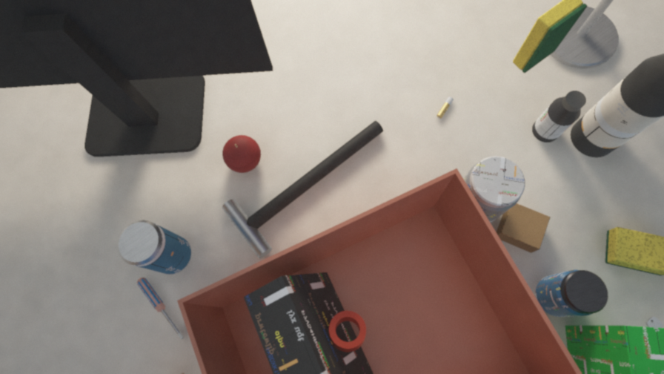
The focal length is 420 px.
- Is the box seen at x=523, y=228 more remote from the camera than point x=204, y=296? Return a boolean.
- True
- At what distance from the camera does the monitor seen at x=132, y=52 appear? (in inches) Tell me briefly.
- I'd say 24.7 in.
- Camera distance of the sponge seen at x=635, y=250? (in inches) Tell me briefly.
- About 25.9 in.
- Estimate depth: point x=320, y=372. (in inches) Tell me briefly.
- 19.5 in, roughly.
- Checking: how far is point x=560, y=55 from my camera right now? (in inches) Tell me briefly.
- Roughly 31.0 in from the viewpoint.
- Next, the distance between the sponge seen at x=635, y=250 and the monitor seen at x=132, y=52. (in inches) Tell me briefly.
- About 32.3 in, straight-line.
- Out of point x=534, y=182 and point x=531, y=54, which is closer in? Tell me briefly.
- Point x=531, y=54 is the nearer one.
